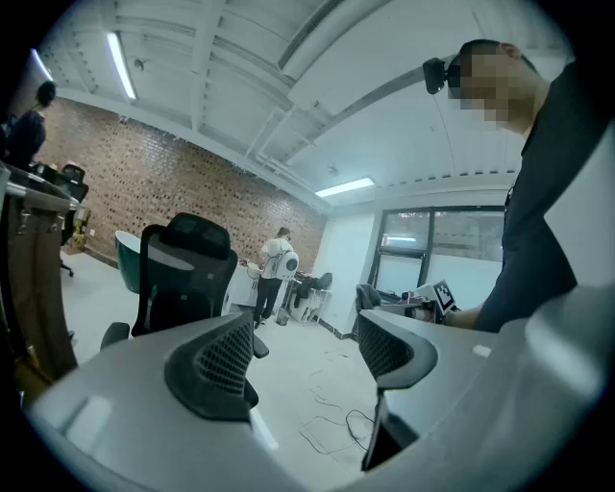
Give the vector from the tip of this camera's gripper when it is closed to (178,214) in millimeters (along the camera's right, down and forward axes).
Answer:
(-611, -191, 424)

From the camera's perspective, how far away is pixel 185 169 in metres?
1.90

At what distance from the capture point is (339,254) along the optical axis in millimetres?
3135

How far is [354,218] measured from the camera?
10.319ft

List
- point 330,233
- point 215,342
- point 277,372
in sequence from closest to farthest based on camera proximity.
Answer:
point 215,342 → point 277,372 → point 330,233

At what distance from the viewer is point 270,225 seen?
2.95 m

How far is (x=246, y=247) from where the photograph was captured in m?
2.68

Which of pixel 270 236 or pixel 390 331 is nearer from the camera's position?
pixel 390 331

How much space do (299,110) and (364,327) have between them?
2.25 m

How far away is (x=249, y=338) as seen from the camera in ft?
0.26

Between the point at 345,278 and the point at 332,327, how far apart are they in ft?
3.36

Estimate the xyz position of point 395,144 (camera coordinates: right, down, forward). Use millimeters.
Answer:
(1180, -1359, 1571)

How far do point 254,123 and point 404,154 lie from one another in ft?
7.52

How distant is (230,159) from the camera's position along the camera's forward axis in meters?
2.29

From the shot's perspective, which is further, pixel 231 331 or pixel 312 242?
pixel 312 242

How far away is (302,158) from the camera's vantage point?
7.703ft

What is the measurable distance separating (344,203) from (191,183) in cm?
319.5

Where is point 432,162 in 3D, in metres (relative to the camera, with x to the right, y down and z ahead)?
(1.835, -1.207, 1.585)

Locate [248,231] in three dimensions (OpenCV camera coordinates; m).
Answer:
(-1.160, -0.258, 2.681)

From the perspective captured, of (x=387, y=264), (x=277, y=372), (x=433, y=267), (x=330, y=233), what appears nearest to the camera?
(x=277, y=372)

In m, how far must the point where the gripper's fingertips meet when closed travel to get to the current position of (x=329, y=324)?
3.06

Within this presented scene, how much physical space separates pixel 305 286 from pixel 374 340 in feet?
8.90

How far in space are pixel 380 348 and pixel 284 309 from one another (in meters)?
3.11

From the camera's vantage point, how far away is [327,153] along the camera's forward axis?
212.5 cm

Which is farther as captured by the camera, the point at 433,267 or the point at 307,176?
the point at 307,176

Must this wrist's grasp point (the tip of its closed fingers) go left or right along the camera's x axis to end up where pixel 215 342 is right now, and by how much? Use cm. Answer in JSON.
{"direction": "left", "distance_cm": 4.9}

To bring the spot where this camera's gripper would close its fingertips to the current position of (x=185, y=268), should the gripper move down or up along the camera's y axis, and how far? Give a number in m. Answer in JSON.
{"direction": "down", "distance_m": 0.069}
